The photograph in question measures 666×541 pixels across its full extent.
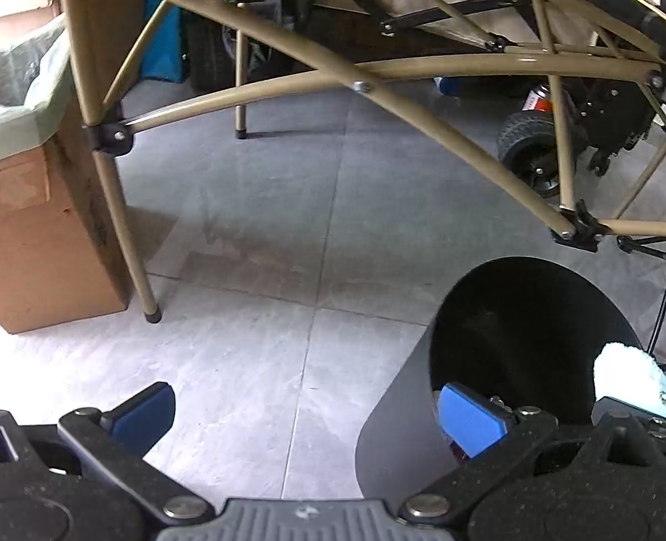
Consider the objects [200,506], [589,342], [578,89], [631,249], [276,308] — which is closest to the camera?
[200,506]

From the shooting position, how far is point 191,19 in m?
0.74

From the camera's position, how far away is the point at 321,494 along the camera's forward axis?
43.7 cm

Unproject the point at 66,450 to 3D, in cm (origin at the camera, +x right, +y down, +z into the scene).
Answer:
(-6.1, 4.1, 7.4)

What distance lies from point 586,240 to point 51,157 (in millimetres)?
470

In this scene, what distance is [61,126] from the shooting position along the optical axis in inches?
12.11

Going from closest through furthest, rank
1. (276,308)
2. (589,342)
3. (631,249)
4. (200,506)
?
1. (200,506)
2. (589,342)
3. (276,308)
4. (631,249)

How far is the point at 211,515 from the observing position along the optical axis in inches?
2.22

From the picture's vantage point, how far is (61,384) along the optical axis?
1.490 ft

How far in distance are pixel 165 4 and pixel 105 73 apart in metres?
0.53

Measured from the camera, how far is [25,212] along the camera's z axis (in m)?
0.33

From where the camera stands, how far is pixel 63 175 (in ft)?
1.08

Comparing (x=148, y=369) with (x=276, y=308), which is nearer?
(x=148, y=369)

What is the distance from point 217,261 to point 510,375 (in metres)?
0.44

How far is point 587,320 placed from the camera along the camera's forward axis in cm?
33.0

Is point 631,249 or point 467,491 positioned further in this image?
point 631,249

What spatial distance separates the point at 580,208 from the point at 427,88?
0.85 m

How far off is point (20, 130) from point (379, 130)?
730 millimetres

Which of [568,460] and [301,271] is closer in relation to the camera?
[568,460]

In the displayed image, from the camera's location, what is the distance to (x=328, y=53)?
221 millimetres

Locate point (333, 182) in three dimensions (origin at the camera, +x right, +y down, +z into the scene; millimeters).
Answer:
(1, -160, 743)

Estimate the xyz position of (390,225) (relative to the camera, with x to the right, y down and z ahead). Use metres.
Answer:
(0.099, -0.077, 0.703)

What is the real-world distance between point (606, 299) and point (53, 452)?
1.265 feet
